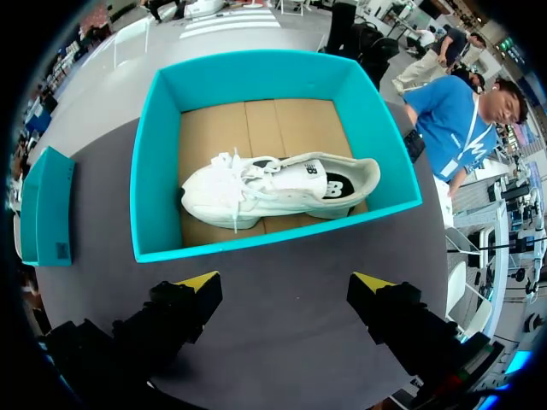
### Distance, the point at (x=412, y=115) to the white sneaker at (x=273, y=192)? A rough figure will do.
30 inches.

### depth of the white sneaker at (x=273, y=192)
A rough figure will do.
8 inches.

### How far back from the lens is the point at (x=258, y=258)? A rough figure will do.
11 inches.

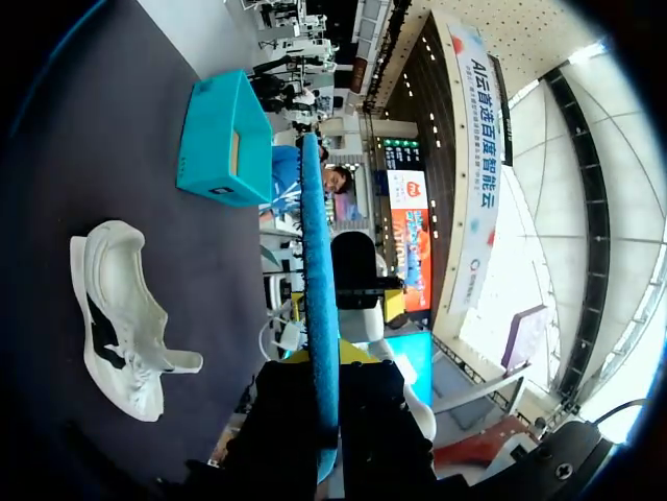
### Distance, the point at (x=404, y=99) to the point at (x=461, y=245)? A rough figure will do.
218 inches.

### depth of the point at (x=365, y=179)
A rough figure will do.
256 inches.

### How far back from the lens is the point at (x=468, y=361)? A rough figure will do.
163 inches.

